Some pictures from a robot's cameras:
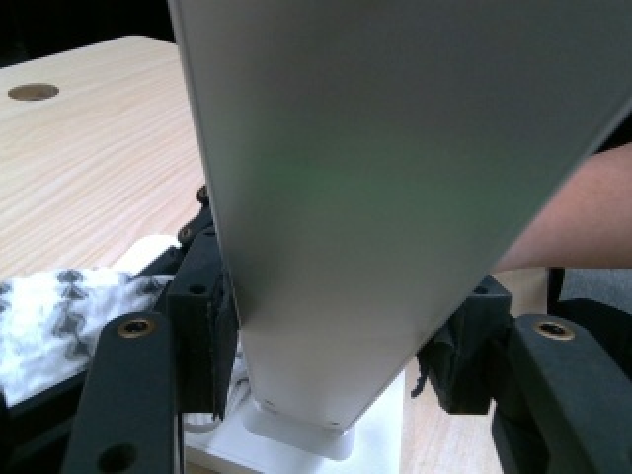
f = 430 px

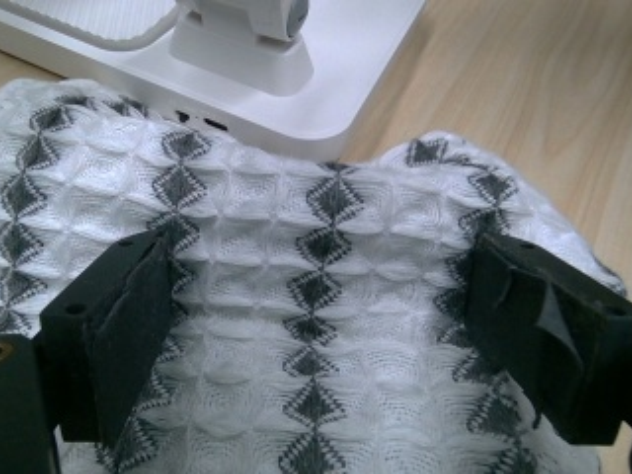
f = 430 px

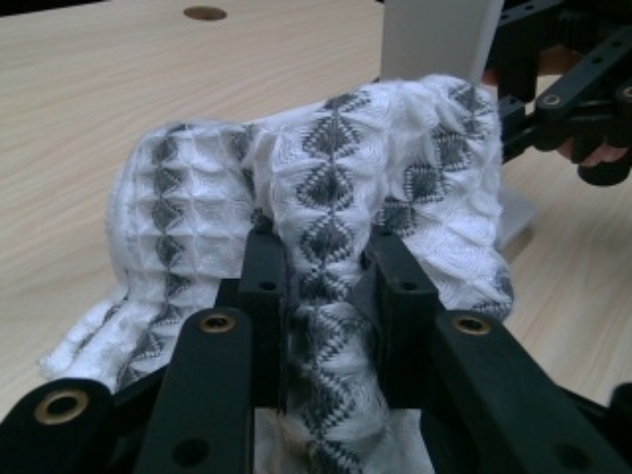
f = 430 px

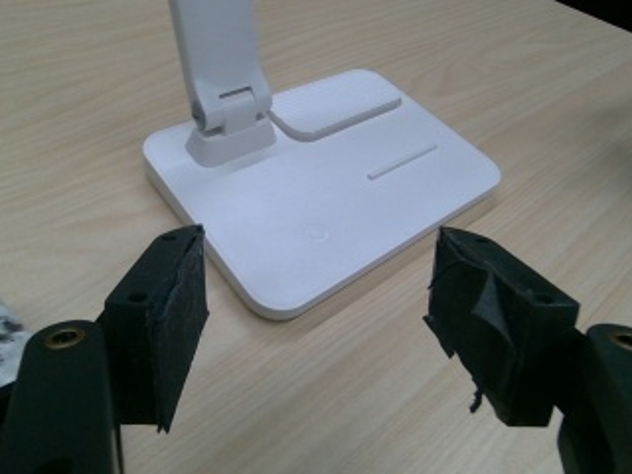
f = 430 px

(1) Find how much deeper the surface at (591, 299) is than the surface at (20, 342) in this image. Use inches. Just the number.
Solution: 3.8
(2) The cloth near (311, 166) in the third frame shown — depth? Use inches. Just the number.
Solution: 3.6
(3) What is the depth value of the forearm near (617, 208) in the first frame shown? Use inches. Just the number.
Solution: 9.9
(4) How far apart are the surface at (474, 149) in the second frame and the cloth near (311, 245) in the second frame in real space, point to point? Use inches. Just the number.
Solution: 1.8
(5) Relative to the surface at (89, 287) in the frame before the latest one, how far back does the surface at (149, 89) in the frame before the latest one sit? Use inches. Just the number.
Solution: 5.5
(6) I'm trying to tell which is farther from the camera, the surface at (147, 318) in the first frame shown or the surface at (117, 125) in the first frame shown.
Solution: surface at (117, 125) in the first frame shown
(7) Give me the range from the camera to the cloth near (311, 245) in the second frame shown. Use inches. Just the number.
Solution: 3.7
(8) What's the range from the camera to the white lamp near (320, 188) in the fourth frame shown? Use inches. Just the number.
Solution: 8.4
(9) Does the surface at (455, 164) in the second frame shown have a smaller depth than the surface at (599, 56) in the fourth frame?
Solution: Yep.
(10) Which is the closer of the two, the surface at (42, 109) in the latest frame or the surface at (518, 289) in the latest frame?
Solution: surface at (518, 289) in the latest frame
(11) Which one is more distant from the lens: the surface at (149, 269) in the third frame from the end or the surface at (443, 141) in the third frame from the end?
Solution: surface at (443, 141) in the third frame from the end
